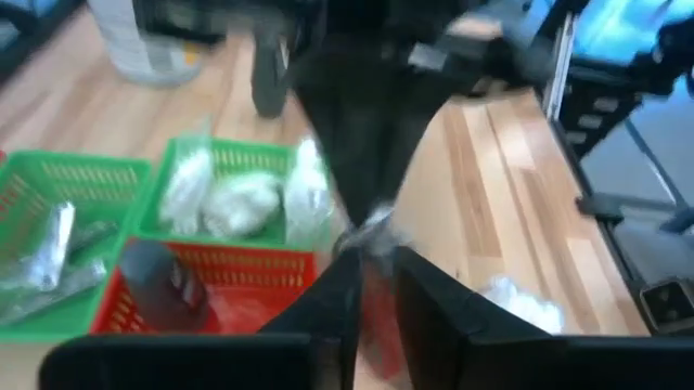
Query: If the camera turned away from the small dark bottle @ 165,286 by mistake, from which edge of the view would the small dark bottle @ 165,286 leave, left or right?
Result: left
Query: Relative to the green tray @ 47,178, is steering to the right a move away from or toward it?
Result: away from
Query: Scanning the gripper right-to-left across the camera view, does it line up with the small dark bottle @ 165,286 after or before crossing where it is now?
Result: after
